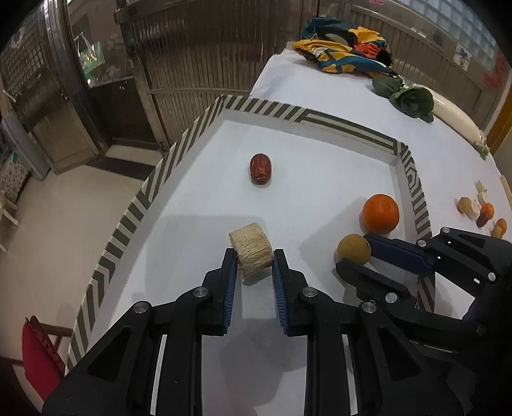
Q1. Should I advise someone starting from the orange seen at <381, 217> to search to the left in the image for the dark strip seen at <127, 168>?
A1. Yes.

Q2. If the image is given a quarter turn counterclockwise, would the red date seen at <260, 166> end up above or below the orange seen at <381, 217>?
A2. Below.

Q3. If I tell someone to run a cable straight from the camera to one object, which needs less cable, the dark strip seen at <127, 168> or the red date seen at <260, 166>?
A3. The red date.

Q4. If you edit the photo so the red date seen at <260, 166> and the dark strip seen at <127, 168> trade places, would the dark strip seen at <127, 168> then be on the left or right of the red date seen at <260, 166>?
A4. Right.

Q5. If both were identical tools, which would look smaller to this wrist camera, the dark strip seen at <127, 168> or the orange seen at <381, 217>?
A5. The dark strip.

